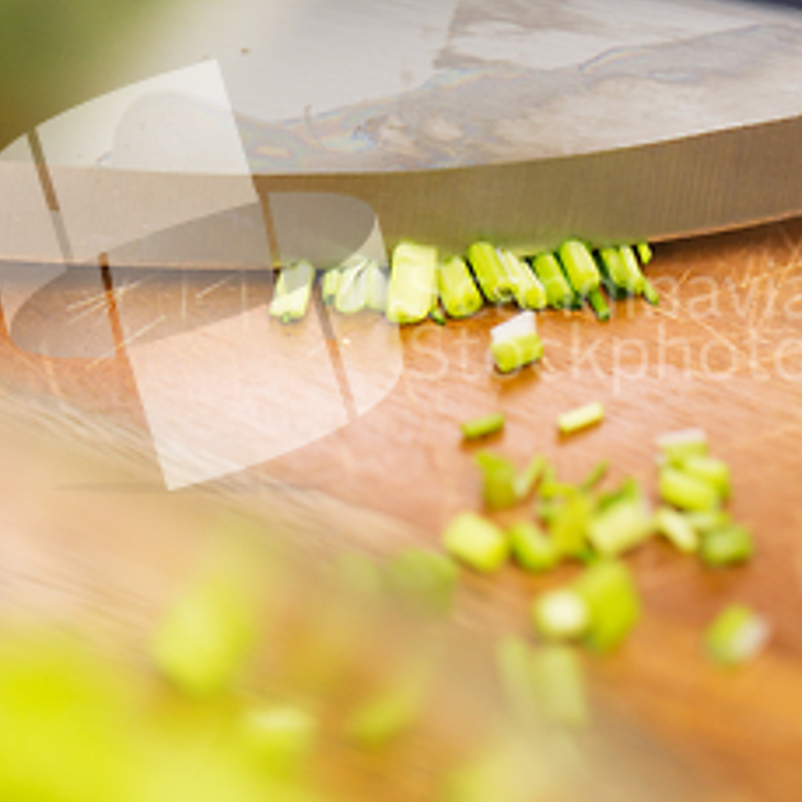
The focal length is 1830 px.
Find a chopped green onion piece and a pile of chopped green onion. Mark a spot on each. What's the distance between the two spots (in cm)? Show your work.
Chopped green onion piece: at (204, 639), depth: about 15.4 cm
Pile of chopped green onion: at (485, 548), depth: about 15.9 cm
Difference across the image: about 2.5 cm
Depth difference = 15.9 - 15.4 = 0.5 cm
Total distance = sqrt(difference across the image^2 + depth difference^2) = sqrt(2.5^2 + 0.5^2) = 2.5 cm
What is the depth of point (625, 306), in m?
0.183
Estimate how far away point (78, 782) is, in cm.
14.4
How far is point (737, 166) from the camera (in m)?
0.182
